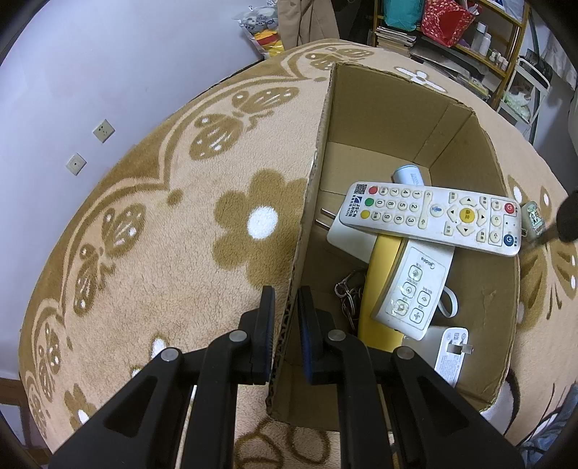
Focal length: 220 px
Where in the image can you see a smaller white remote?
column 415, row 292
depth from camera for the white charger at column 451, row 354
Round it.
I'd say 4 inches.
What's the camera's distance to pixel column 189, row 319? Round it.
I'd say 7 inches.
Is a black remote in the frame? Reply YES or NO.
NO
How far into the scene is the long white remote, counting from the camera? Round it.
Around 5 inches.
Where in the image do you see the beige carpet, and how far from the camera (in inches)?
column 162, row 235, 9 inches
